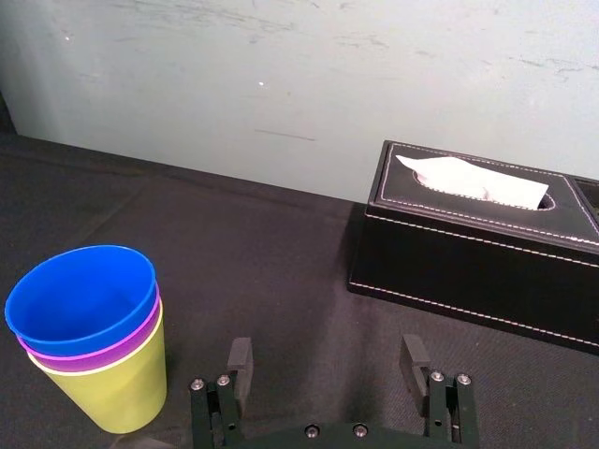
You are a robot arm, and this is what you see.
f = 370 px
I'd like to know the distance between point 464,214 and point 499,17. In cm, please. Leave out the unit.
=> 40.4
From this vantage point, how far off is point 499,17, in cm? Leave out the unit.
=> 51.0
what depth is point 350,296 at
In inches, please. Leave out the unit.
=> 12.9
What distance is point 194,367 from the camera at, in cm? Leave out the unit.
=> 26.1
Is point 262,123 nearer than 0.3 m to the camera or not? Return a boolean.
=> False
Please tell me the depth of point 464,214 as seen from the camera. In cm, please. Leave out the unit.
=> 27.1
